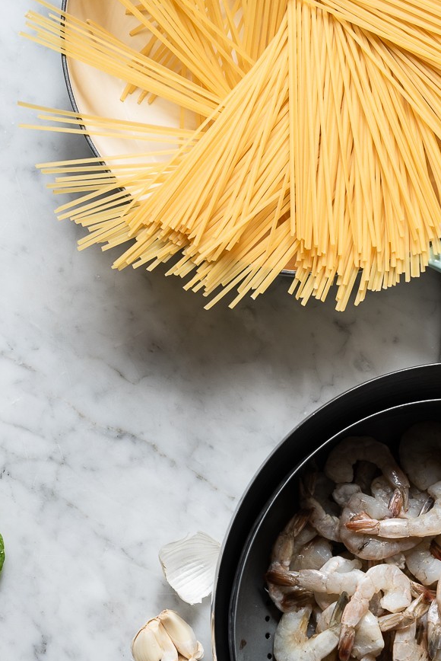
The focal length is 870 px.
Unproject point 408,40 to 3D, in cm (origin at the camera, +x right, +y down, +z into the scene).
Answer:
(16, -25, 74)

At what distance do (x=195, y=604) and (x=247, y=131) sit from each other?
1.47 feet

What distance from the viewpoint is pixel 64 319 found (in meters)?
0.87

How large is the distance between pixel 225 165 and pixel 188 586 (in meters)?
0.40

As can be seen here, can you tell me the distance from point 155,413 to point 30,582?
204 millimetres

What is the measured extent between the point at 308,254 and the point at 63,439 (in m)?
0.31

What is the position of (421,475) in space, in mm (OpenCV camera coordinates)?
(182, 131, 782)

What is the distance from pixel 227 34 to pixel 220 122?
10 centimetres

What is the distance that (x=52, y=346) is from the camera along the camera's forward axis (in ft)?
2.84

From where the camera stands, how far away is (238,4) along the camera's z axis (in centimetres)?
78

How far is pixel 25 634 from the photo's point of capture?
848 millimetres

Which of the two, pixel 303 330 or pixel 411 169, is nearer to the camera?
pixel 411 169

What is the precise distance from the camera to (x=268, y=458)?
728mm

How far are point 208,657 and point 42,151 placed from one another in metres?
0.52

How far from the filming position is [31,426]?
0.86 m

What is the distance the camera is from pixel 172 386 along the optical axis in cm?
86

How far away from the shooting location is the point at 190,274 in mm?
913

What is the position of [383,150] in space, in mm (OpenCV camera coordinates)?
(138, -153, 733)

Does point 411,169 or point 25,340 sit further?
point 25,340

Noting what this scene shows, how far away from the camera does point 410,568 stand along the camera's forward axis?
0.78 m
